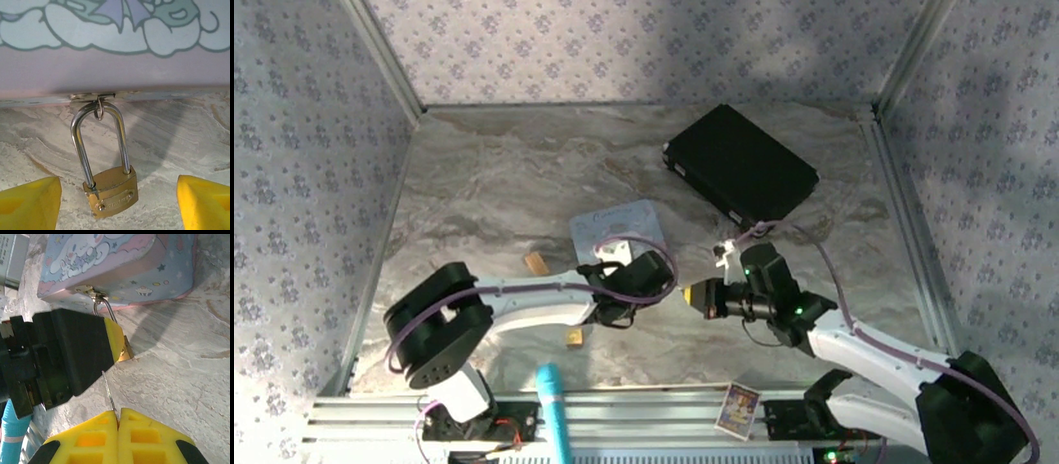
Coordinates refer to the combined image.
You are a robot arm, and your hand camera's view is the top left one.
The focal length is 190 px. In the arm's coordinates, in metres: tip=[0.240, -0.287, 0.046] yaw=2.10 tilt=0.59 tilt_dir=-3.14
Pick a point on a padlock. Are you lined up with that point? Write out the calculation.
Padlock: at (110, 187)
Going straight down, the gripper lands at: (112, 180)
Gap right in the image ~ -0.002 m
Gap up in the image ~ -0.003 m
Image right, in the arm's axes = (cos(yaw), sin(yaw)) = (cos(2.10), sin(2.10)) = (-0.505, 0.863)
Image up, in the arm's axes = (-sin(yaw), cos(yaw)) = (-0.863, -0.505)
Move = gap right * image right + gap up * image up = -0.002 * (-0.505, 0.863) + (-0.003) * (-0.863, -0.505) = (0.004, 0.000) m
Goal = tip + move = (0.240, -0.287) + (0.004, 0.000) = (0.244, -0.287) m
Length of the move = sqrt(0.004**2 + 0.000**2) = 0.004 m
Lined up (within 0.02 m)? 0.004 < 0.02, so yes
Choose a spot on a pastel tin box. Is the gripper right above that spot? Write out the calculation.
Pastel tin box: at (112, 57)
Going straight down, the gripper lands at: (112, 180)
Gap right in the image ~ -0.017 m
Gap up in the image ~ 0.047 m
Image right, in the arm's axes = (cos(yaw), sin(yaw)) = (cos(2.10), sin(2.10)) = (-0.505, 0.863)
Image up, in the arm's axes = (-sin(yaw), cos(yaw)) = (-0.863, -0.505)
Move = gap right * image right + gap up * image up = -0.017 * (-0.505, 0.863) + 0.047 * (-0.863, -0.505) = (-0.032, -0.038) m
Goal = tip + move = (0.240, -0.287) + (-0.032, -0.038) = (0.208, -0.325) m
Length of the move = sqrt((-0.032)**2 + (-0.038)**2) = 0.050 m
Lined up (within 0.02 m)? 0.050 >= 0.02, so no
